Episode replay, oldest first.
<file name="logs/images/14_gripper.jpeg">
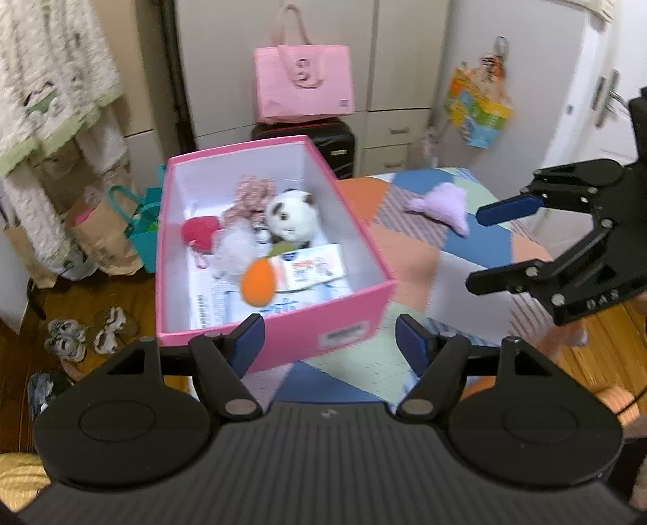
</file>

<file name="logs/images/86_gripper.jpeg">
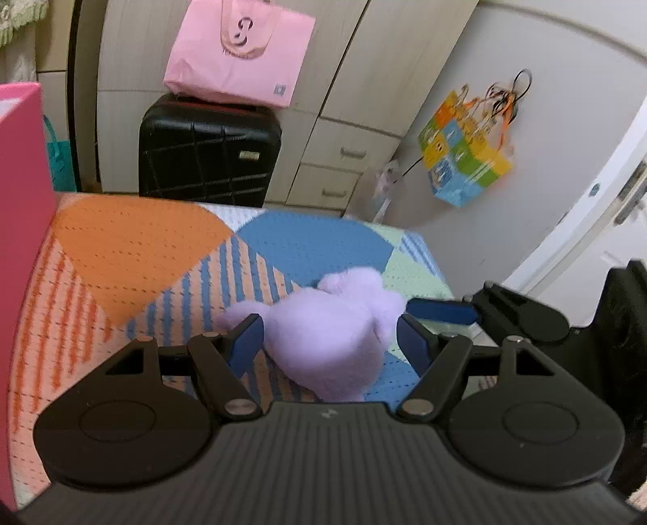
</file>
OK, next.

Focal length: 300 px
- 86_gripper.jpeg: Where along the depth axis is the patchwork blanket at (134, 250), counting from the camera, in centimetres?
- Approximately 18.9 cm.
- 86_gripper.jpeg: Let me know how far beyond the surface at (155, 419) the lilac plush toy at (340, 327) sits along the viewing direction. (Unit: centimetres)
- Approximately 12.1 cm.
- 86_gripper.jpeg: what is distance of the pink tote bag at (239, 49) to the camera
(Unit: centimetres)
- Approximately 56.6 cm.
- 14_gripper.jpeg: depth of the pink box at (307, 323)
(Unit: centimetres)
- Approximately 25.1 cm.
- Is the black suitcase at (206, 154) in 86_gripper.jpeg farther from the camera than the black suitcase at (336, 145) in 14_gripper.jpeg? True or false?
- False.
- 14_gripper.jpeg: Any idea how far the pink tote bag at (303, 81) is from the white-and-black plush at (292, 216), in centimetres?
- Approximately 72.1 cm.
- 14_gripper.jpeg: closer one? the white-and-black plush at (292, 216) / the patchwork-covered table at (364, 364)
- The patchwork-covered table.
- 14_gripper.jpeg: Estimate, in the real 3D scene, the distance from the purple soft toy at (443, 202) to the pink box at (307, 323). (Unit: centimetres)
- Approximately 32.8 cm.
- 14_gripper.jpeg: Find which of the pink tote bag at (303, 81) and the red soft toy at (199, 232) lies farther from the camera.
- The pink tote bag.
